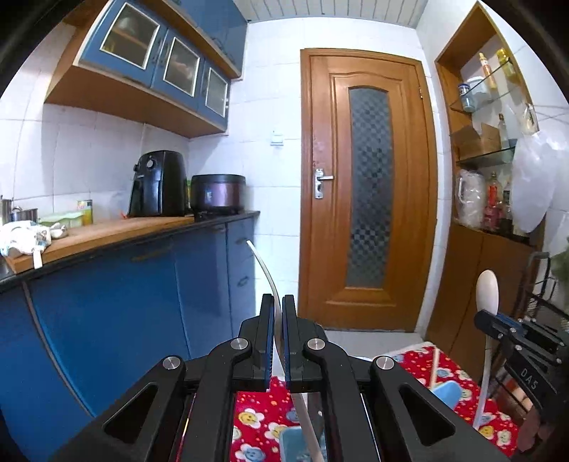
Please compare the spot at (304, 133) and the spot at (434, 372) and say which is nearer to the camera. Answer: spot at (434, 372)
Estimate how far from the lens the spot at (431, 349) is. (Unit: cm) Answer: 36.0
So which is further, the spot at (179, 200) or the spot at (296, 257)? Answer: spot at (296, 257)
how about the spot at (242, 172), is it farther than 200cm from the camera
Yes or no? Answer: No.
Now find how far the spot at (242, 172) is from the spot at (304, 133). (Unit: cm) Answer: 45.8
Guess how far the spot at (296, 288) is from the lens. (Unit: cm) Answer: 140.3
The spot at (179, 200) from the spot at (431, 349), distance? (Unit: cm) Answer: 99.3
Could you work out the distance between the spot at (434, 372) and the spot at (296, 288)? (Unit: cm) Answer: 112.9
